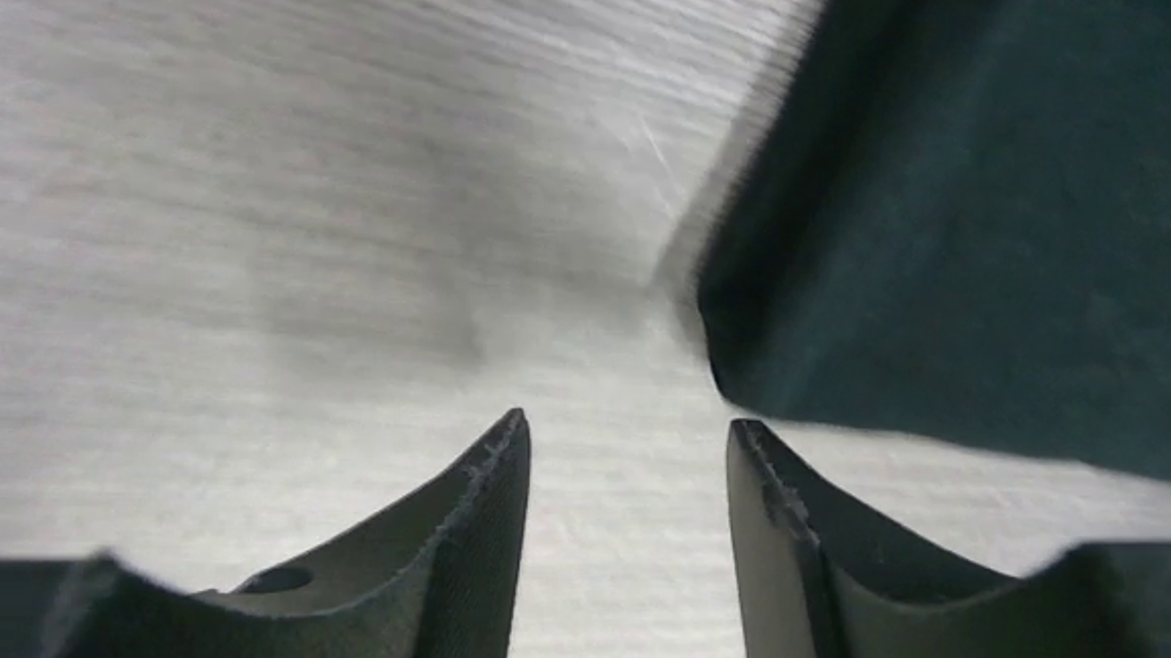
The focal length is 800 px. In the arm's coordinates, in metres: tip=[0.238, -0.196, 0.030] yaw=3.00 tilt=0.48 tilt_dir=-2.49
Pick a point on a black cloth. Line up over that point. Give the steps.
Black cloth: at (1007, 232)
Where the gripper would land: (594, 366)
Gap right in the picture ≈ 0.091 m
Gap up in the picture ≈ 0.024 m
Picture right, in the arm's axes = (cos(yaw), sin(yaw)) = (cos(3.00), sin(3.00)) = (-0.990, 0.141)
Picture up, in the arm's axes = (-sin(yaw), cos(yaw)) = (-0.141, -0.990)
Move = gap right × picture right + gap up × picture up = 0.091 × (-0.990, 0.141) + 0.024 × (-0.141, -0.990) = (-0.093, -0.011) m
Goal = tip + move = (0.238, -0.196) + (-0.093, -0.011) = (0.145, -0.207) m
Distance to move = √((-0.093)² + (-0.011)²) = 0.094 m
Lined up before the move (within 0.02 m)? 0.094 ≥ 0.02, so no
